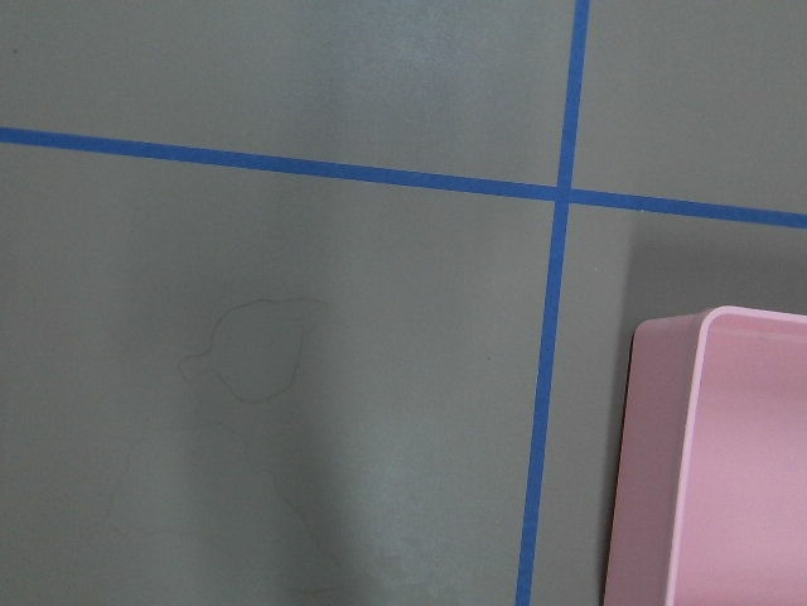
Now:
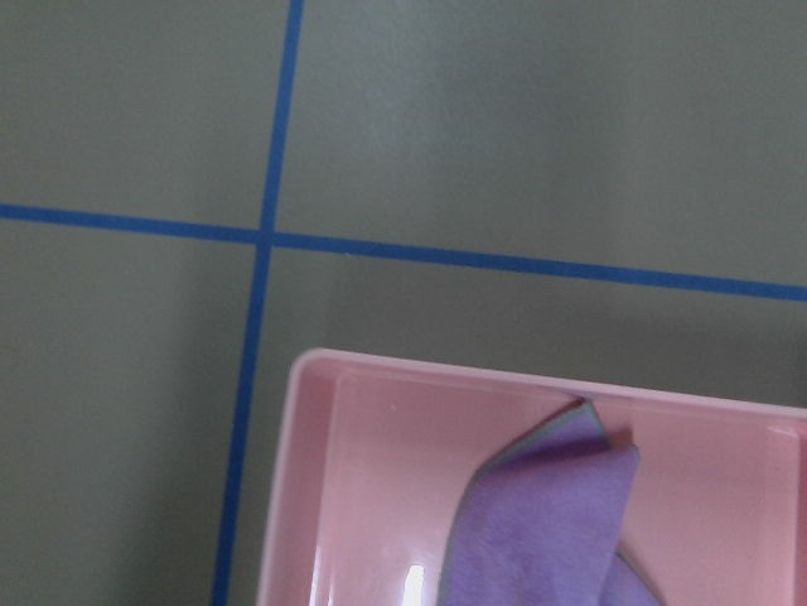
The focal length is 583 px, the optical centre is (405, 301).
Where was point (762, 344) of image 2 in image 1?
out of view
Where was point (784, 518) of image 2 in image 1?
out of view
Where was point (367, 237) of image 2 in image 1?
[662, 196]
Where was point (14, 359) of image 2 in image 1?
[319, 316]
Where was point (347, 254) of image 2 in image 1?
[643, 212]
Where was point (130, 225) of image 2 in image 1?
[428, 181]
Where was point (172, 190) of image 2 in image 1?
[468, 145]
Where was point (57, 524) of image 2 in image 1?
[372, 474]
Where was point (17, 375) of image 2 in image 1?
[323, 332]
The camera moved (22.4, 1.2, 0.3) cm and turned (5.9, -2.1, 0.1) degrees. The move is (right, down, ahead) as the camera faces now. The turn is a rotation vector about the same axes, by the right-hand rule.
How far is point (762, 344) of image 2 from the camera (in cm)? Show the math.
Match in image 1: out of view, so can't triangulate
Estimated depth: about 39.8 cm
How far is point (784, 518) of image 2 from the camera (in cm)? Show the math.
Match in image 1: out of view, so can't triangulate
Estimated depth: about 37.9 cm
